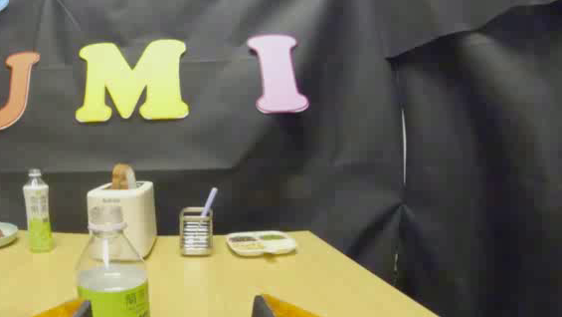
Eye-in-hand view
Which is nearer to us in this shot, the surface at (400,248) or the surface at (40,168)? surface at (40,168)
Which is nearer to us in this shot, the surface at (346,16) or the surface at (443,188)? surface at (443,188)
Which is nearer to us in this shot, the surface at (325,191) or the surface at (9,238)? surface at (9,238)
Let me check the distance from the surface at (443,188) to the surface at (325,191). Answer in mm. 381
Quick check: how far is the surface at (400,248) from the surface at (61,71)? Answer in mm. 1294
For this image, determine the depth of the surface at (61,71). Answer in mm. 784
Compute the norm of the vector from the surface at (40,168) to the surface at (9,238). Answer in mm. 287
